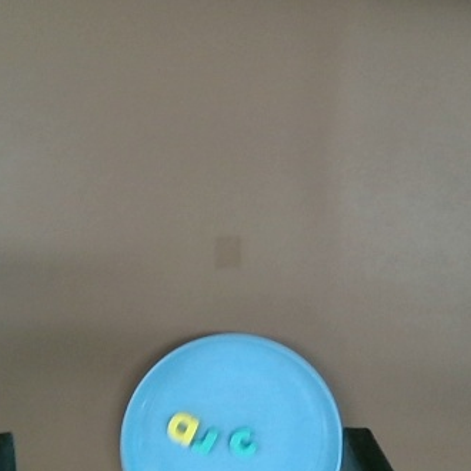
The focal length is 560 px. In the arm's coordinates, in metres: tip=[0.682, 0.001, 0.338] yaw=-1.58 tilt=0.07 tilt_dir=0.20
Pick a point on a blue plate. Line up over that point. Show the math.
Blue plate: pixel (233, 428)
Where the gripper would land: (212, 294)
Error right in the image ≈ 0.017 m
Error up in the image ≈ -0.125 m
Image right, in the arm's axes = (cos(yaw), sin(yaw)) = (cos(-1.58), sin(-1.58)) = (-0.009, -1.000)
Image up, in the arm's axes = (-sin(yaw), cos(yaw)) = (1.000, -0.009)
Move = error right · image right + error up · image up = 0.017 · (-0.009, -1.000) + (-0.125) · (1.000, -0.009) = (-0.125, -0.016) m
Goal = tip + move = (0.682, 0.001) + (-0.125, -0.016) = (0.557, -0.015) m
Distance to move = √((-0.125)² + (-0.016)²) = 0.126 m
Lined up already (within 0.02 m)? 0.126 ≥ 0.02, so no
